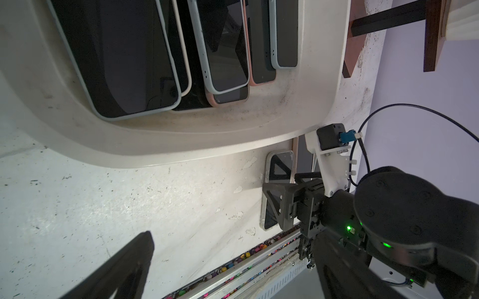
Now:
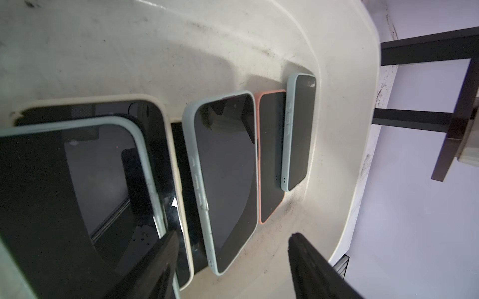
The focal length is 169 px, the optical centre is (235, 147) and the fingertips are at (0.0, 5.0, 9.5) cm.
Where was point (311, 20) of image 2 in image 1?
out of view
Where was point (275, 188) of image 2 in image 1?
[266, 67]
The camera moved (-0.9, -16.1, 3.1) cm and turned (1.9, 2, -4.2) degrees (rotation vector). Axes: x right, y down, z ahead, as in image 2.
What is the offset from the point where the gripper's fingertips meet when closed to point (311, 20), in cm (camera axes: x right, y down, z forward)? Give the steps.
In image 1: out of view, so can't triangulate
Depth by eye ≈ 15.9 cm
Right of the camera ≈ 7.2 cm
Down from the camera ≈ -11.2 cm
Offset = (right, down, depth) − fingertips = (7.2, -11.2, 15.9) − (0.0, 5.0, 9.5) = (7.2, -16.2, 6.4) cm
Between the fingers? no
